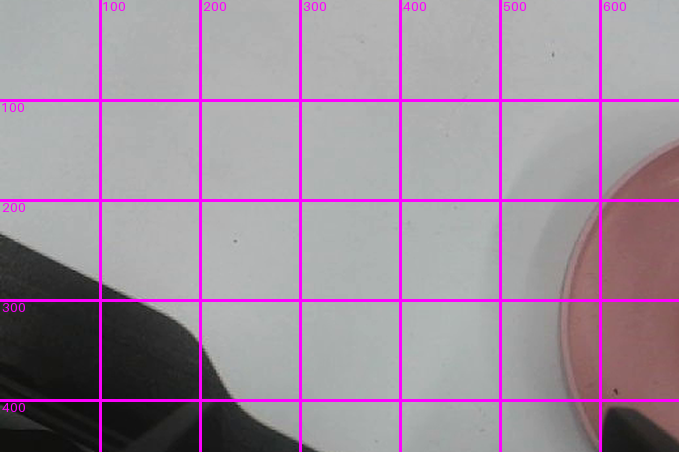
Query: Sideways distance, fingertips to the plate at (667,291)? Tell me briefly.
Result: Something like 12.5 cm right.
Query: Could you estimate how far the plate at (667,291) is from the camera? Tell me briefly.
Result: Depth: 32.0 cm.
